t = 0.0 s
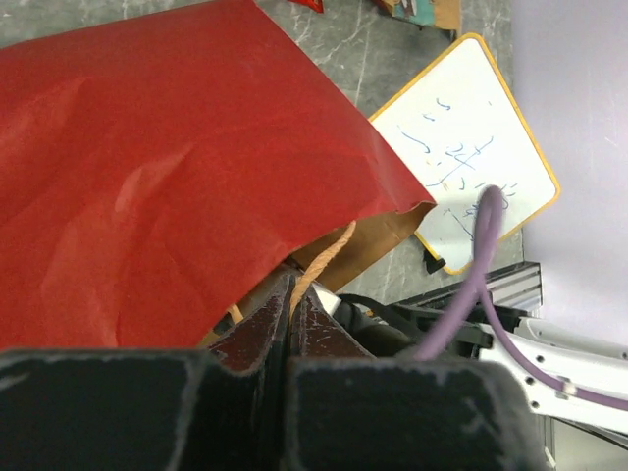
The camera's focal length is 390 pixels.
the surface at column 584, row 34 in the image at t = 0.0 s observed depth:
692 mm
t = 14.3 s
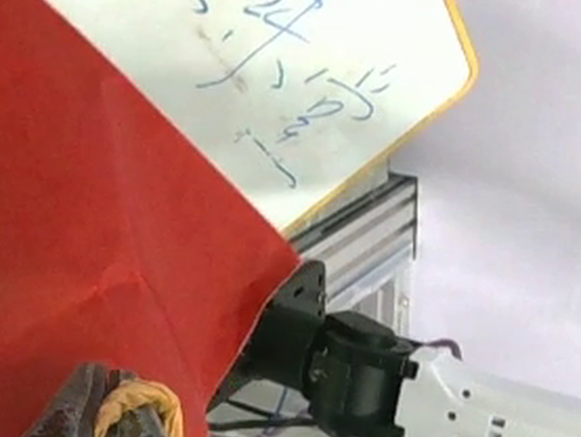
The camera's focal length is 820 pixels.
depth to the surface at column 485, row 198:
868 mm
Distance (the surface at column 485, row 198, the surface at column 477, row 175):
25 mm
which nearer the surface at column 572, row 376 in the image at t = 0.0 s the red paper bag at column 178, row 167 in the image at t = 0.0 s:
the red paper bag at column 178, row 167 in the image at t = 0.0 s
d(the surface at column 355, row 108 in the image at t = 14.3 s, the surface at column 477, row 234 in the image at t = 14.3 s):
355 mm
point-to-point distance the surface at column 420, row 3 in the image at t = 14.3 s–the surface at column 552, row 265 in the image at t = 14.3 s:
398 mm
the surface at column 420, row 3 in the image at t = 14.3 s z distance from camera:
540 mm
